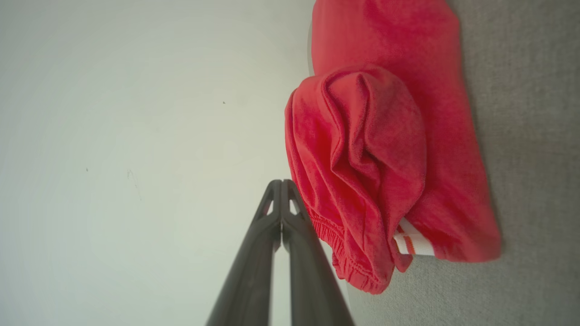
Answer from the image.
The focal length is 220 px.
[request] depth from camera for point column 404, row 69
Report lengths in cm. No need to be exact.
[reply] 15cm
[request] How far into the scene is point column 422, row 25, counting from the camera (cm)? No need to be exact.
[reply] 14cm
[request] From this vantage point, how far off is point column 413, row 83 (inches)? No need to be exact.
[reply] 6in
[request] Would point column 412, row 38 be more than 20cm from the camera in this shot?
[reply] No
